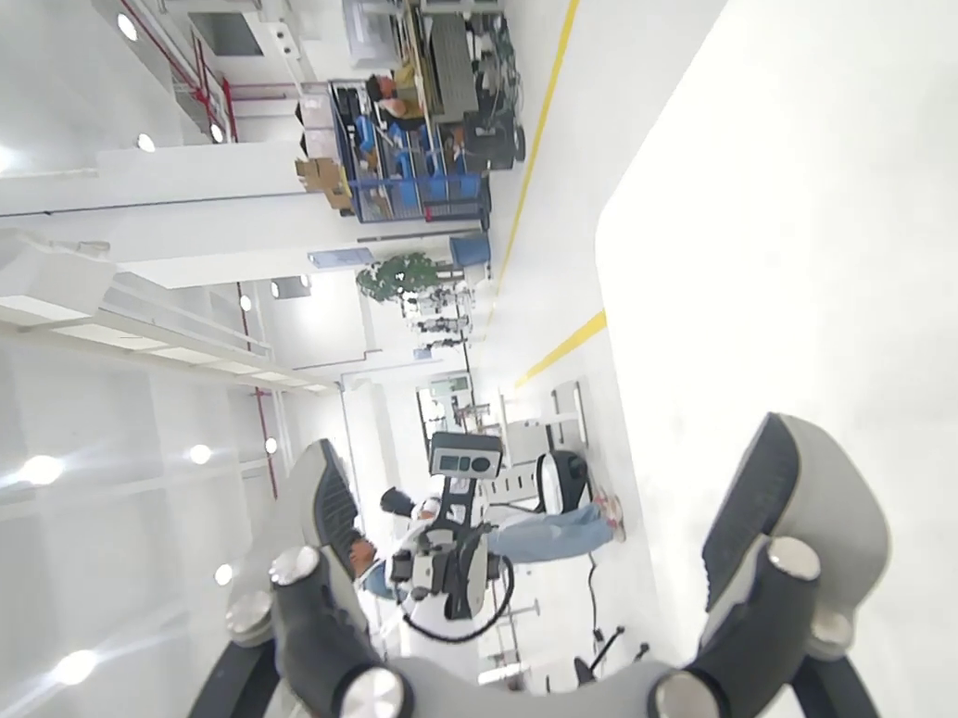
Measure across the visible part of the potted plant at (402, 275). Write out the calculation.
Physical size ≈ 101.5 cm
Edges: (359, 288), (436, 265)
Size in pixels = √((436 − 359)² + (288 − 265)²) = 80 px
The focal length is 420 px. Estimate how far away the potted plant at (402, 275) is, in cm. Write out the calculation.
Distance from the camera = focal length × physical size ÷ size in pixels = 420 × 101.5 ÷ 80 = 532.9 cm
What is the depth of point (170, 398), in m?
4.669
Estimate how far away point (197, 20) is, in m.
5.117
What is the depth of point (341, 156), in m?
3.869
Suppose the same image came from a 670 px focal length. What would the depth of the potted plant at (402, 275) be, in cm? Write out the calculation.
Distance from the camera = focal length × physical size ÷ size in pixels = 670 × 101.5 ÷ 80 = 850.1 cm
